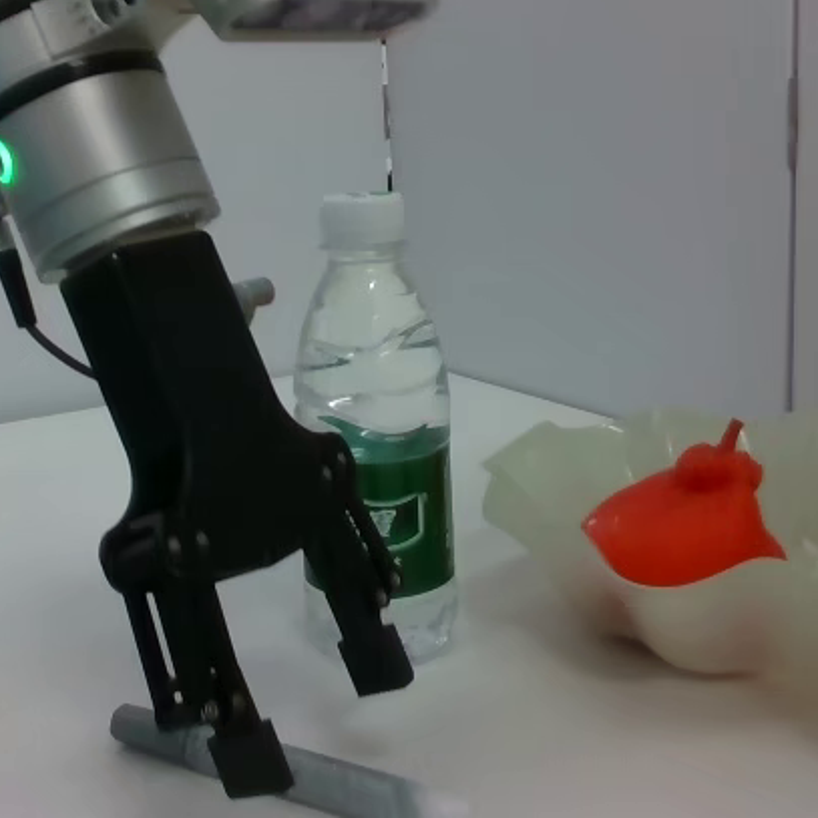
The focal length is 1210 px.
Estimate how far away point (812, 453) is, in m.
0.57
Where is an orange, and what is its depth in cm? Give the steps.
Position in the image: (684, 517)
Edge pixels: (620, 574), (757, 490)
Size in the image = sqrt((757 - 620)^2 + (574 - 490)^2) = 161 px
Physical size ≈ 6.1 cm
Distance from the camera = focal length * physical size / size in the image = 1210 * 6.1 / 161 = 45.8 cm
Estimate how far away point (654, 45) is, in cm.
73.1
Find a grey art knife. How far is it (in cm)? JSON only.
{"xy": [318, 780], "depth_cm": 38.0}
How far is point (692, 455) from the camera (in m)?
0.49
